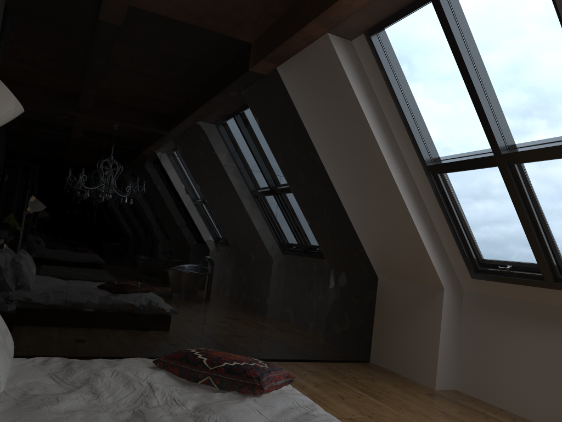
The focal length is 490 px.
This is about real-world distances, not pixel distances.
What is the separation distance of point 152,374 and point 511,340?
3.31 m

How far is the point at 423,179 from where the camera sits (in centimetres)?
465

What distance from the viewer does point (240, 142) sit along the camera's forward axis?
17.0 ft

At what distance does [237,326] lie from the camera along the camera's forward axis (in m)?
5.11

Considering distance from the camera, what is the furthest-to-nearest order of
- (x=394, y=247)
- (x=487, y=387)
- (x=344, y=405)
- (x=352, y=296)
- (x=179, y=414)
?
(x=352, y=296) → (x=394, y=247) → (x=487, y=387) → (x=344, y=405) → (x=179, y=414)

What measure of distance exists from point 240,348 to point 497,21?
3789 mm

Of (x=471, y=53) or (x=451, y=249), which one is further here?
(x=451, y=249)

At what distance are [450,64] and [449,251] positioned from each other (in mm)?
1926

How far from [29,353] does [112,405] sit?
8.03 feet

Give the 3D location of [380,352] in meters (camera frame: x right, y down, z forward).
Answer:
(1.15, 1.65, 5.67)

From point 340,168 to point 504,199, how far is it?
70.7 inches

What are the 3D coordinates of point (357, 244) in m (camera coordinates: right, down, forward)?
(0.91, 0.39, 5.78)

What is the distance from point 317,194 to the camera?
5.56m

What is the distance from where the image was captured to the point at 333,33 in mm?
4388

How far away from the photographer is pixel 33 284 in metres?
4.30

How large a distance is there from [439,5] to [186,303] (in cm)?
347

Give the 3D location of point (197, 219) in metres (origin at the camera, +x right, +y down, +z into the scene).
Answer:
(-0.85, 0.09, 4.95)

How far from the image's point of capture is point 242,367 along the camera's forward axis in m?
2.72

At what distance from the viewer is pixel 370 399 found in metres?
4.23

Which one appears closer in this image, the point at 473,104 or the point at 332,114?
the point at 473,104

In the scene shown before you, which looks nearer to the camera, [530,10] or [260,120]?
[530,10]

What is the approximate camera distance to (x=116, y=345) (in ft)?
15.0

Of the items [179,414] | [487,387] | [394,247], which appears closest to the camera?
[179,414]
